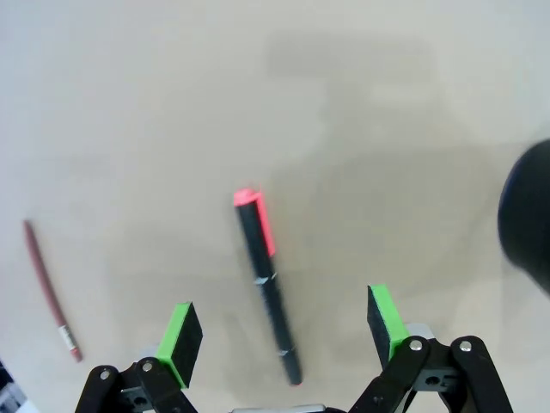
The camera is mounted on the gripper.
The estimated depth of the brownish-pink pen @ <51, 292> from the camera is 215mm.
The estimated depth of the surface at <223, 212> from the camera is 169mm.
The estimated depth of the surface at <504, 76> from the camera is 121mm.
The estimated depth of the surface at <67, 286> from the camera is 211mm.
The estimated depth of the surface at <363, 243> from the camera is 162mm.
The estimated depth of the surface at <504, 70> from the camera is 120mm.
